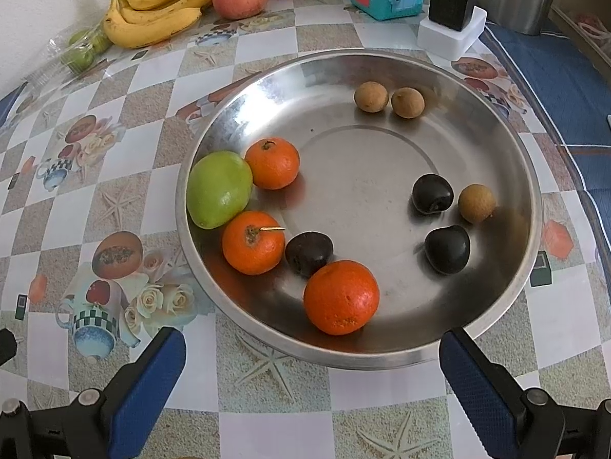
One person says the green fruit at x=218, y=188 is left of the black charger in the camera view; another says right. Which word did the correct person use: right or left?
Answer: Left.
Which side of the black charger do I nudge, right or left, so it ends up farther from the middle of the image?
Answer: Left.
